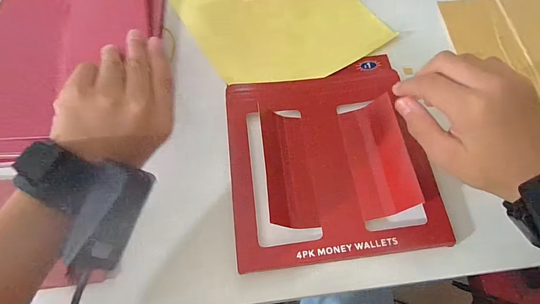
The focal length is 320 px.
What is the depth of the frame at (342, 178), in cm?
31.1
